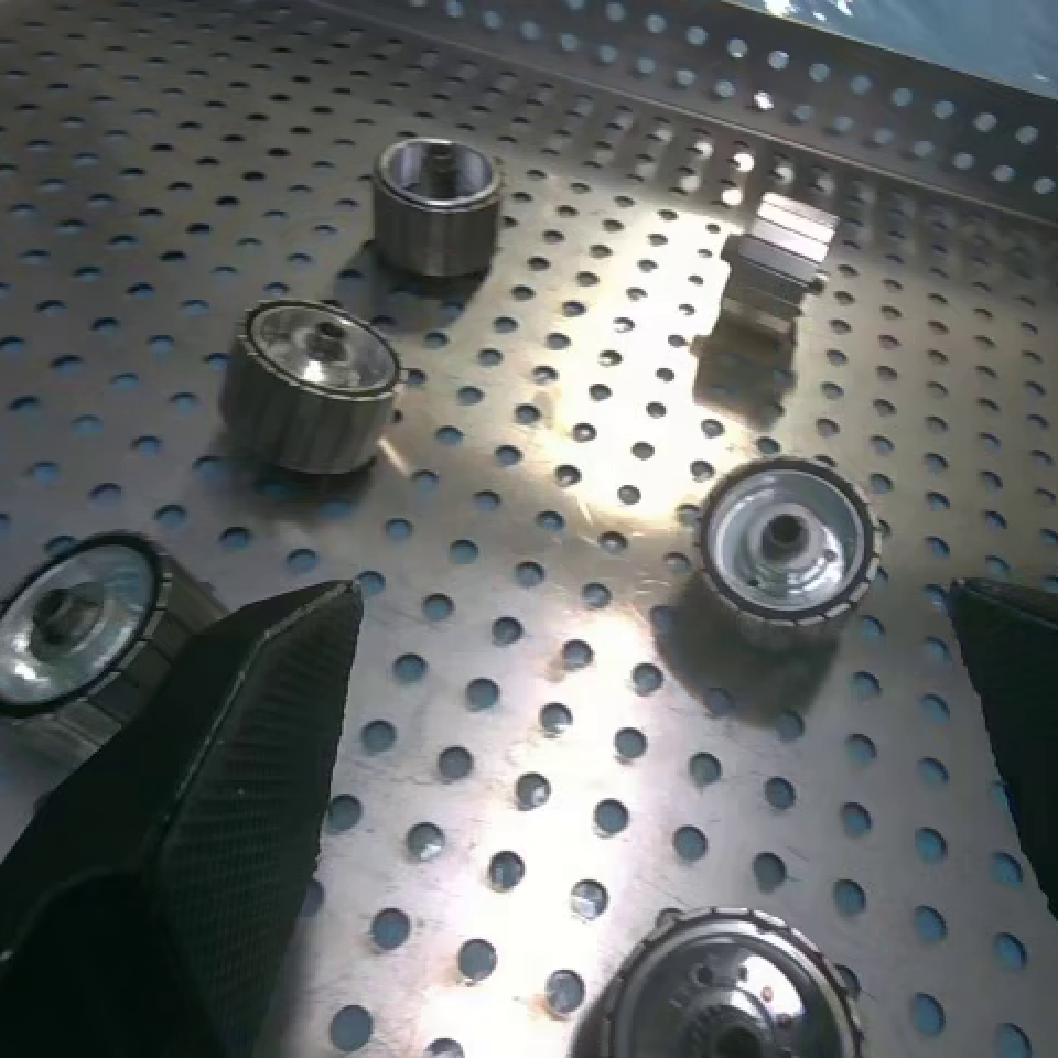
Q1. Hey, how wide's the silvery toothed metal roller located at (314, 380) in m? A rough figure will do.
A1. Looks like 0.03 metres.

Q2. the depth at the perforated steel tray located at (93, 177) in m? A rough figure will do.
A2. 0.24 metres.

